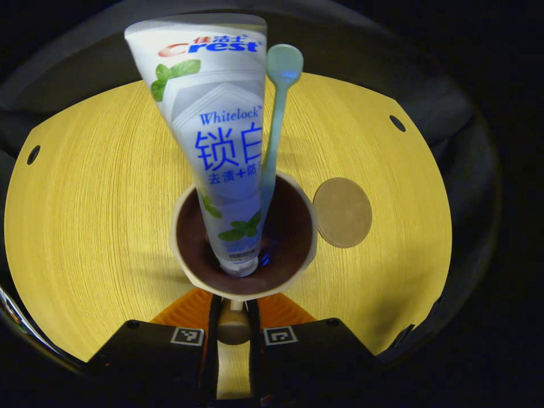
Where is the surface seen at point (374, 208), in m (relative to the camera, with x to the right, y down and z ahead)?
(0.183, 0.007, 0.286)

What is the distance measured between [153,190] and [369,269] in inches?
14.50

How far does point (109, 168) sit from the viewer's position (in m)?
0.198

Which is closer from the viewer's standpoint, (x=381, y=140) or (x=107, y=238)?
(x=107, y=238)

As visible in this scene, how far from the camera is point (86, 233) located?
164mm

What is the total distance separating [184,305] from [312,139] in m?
0.310

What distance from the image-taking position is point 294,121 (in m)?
0.295

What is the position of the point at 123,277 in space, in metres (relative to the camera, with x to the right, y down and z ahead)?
(-0.200, 0.119, 0.169)

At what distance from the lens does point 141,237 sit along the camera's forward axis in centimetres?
19.2

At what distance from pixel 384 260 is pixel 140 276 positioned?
395 mm

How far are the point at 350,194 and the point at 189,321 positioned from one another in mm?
282

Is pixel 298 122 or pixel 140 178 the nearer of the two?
pixel 140 178

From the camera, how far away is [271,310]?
8.9 cm

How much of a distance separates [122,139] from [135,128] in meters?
0.031

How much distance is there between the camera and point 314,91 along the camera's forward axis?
13.07 inches

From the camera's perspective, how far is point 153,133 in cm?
22.5

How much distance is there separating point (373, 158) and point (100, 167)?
0.501 metres

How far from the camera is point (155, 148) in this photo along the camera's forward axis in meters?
0.222

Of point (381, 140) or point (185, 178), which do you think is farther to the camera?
point (381, 140)

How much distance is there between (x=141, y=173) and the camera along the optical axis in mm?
211

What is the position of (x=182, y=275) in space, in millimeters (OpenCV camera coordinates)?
(-109, 104, 191)
